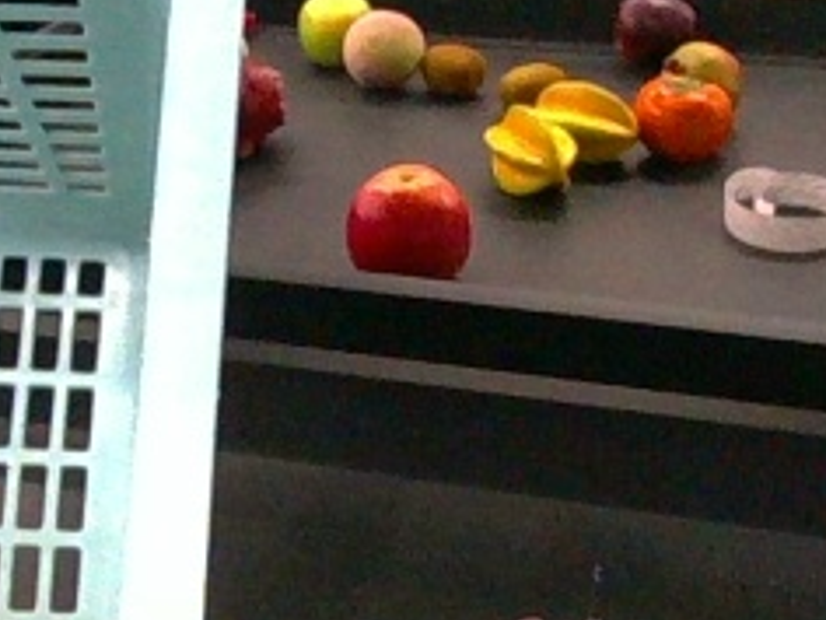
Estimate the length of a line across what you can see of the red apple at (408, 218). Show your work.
Physical size ≈ 8.8 cm
Edge pixels: (351, 213), (470, 225)
Apparent size = √((470 - 351)² + (225 - 213)²) = 120 px
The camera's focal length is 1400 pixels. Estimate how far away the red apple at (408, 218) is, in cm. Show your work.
Depth = focal length · physical size / apparent size = 1400 · 8.8 / 120 = 102.7 cm
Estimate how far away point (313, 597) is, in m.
0.73
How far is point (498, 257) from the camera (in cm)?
107.0
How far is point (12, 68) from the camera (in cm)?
38.6
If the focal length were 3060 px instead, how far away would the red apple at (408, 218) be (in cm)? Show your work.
Depth = focal length · physical size / apparent size = 3060 · 8.8 / 120 = 224.4 cm
